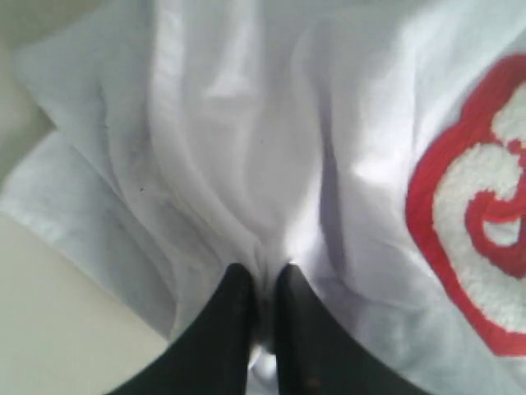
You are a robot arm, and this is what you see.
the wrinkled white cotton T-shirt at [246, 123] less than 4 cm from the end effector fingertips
No.
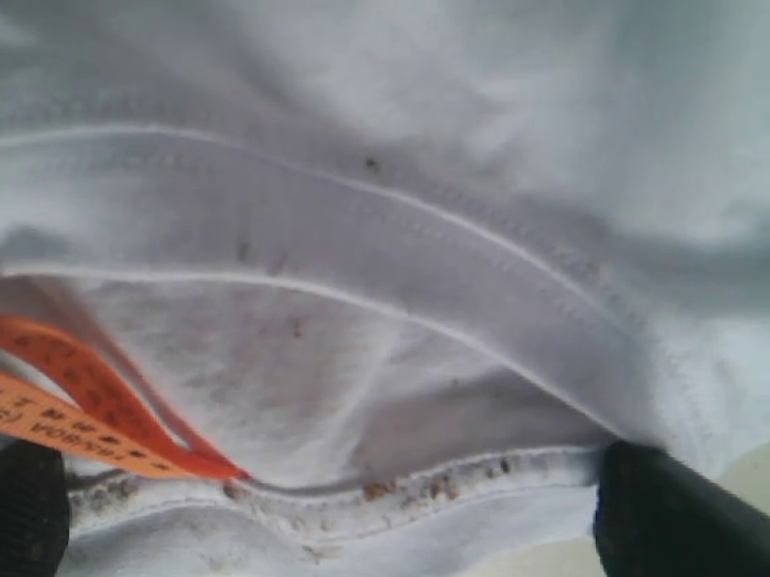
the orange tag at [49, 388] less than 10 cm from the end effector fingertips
Yes.
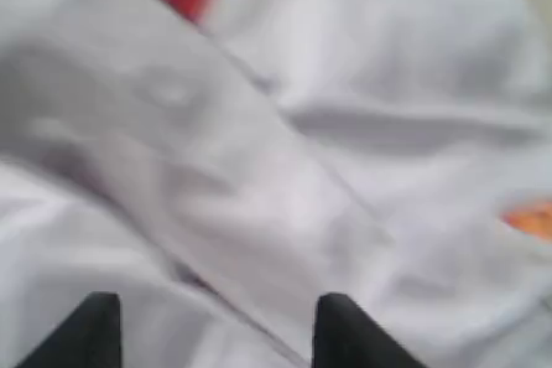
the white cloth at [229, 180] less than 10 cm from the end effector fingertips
Yes.
